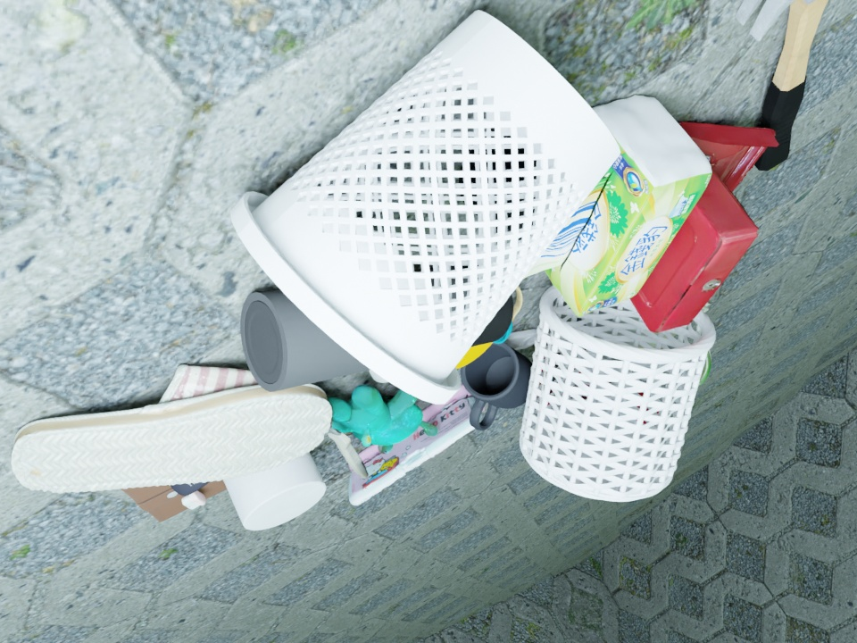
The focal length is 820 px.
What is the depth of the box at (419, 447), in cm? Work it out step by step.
Endpoints: (348, 483), (473, 401)
Actual span: about 19.4 cm
Apparent span = sqrt((473 - 348)^2 + (483 - 401)^2) = 149 px
Depth = focal length * actual span / apparent span = 820 * 19.4 / 149 = 106.8 cm
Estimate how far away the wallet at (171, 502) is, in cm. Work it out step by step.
Endpoints: (126, 493), (225, 485)
Actual span: about 10.6 cm
Apparent span = sqrt((225 - 126)^2 + (493 - 485)^2) = 99 px
Depth = focal length * actual span / apparent span = 820 * 10.6 / 99 = 87.8 cm
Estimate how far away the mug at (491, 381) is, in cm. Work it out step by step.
Endpoints: (490, 346), (489, 426)
Actual span: about 9.4 cm
Apparent span = sqrt((490 - 489)^2 + (426 - 346)^2) = 80 px
Depth = focal length * actual span / apparent span = 820 * 9.4 / 80 = 96.3 cm
